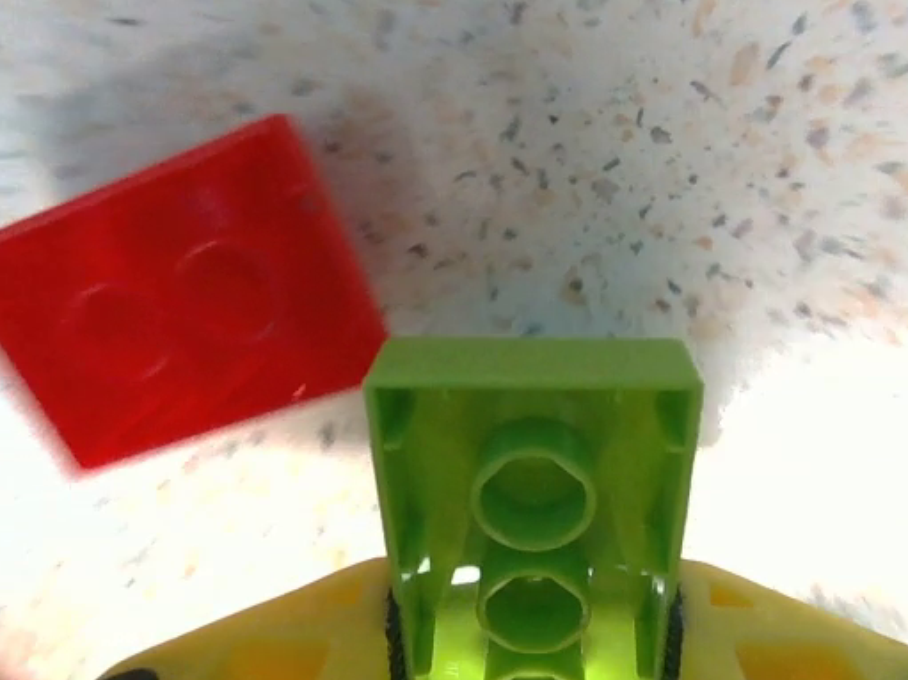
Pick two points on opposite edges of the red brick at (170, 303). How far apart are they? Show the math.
Physical size ≈ 3.2 cm
Opposite edges: (119, 182), (223, 429)
Apparent size = √((223 - 119)² + (429 - 182)²) = 268 px
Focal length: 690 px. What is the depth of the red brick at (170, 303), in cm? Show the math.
Depth = focal length · physical size / apparent size = 690 · 3.2 / 268 = 8.2 cm
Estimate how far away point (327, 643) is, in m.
0.068
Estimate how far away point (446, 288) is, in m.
0.101
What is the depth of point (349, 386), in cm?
8.9
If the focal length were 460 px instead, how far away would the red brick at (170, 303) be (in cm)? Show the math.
Depth = focal length · physical size / apparent size = 460 · 3.2 / 268 = 5.5 cm
